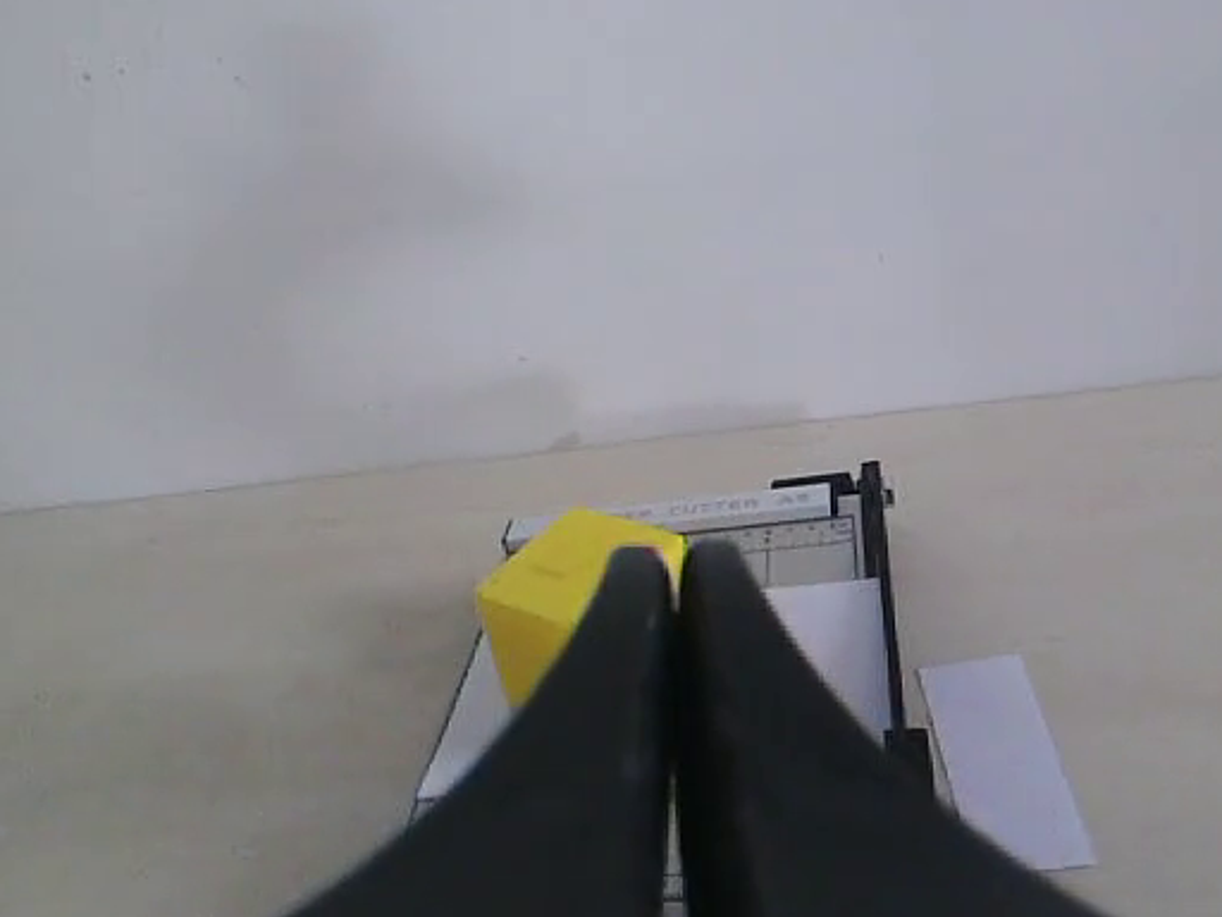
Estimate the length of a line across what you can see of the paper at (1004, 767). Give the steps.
Physical span: about 4.3 cm
Opposite edges: (951, 787), (1054, 749)
Span in pixels = sqrt((1054 - 951)^2 + (787 - 749)^2) = 110 px
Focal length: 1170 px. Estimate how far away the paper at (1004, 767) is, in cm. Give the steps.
Depth = focal length * physical span / span in pixels = 1170 * 4.3 / 110 = 45.7 cm
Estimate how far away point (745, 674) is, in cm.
9.0
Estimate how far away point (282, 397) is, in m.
0.74
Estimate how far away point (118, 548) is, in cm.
73.9
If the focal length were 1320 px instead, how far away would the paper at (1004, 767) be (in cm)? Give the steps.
Depth = focal length * physical span / span in pixels = 1320 * 4.3 / 110 = 51.6 cm
